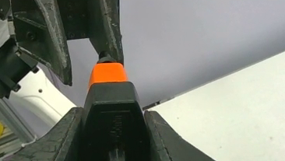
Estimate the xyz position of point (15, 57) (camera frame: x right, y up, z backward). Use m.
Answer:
(-0.212, 0.039, -0.550)

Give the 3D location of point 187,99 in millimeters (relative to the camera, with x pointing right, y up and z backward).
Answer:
(109, -48, -846)

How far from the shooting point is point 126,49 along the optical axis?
32.26 inches

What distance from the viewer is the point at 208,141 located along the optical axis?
72.2cm

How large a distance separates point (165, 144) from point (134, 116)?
18 millimetres

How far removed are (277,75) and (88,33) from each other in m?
0.655

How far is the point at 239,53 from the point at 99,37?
72.8 centimetres

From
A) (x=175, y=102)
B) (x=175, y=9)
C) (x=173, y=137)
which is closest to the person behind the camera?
(x=173, y=137)

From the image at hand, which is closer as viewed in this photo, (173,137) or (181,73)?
(173,137)

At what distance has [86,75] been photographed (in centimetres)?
83.6

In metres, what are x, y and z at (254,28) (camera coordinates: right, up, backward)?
(0.275, 0.129, -0.851)

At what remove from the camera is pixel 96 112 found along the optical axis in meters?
0.115

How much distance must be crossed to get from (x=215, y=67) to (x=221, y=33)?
0.099 m

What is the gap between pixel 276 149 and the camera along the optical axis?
650mm

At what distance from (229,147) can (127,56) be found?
1.044 feet

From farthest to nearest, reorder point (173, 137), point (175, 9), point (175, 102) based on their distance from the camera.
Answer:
point (175, 102)
point (175, 9)
point (173, 137)

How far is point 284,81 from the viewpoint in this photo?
0.769 meters

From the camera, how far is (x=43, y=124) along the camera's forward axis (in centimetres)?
90.5

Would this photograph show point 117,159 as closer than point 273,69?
Yes

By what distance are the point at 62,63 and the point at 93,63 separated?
64.5 cm

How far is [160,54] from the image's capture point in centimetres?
84.3

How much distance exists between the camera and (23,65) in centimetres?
55.5
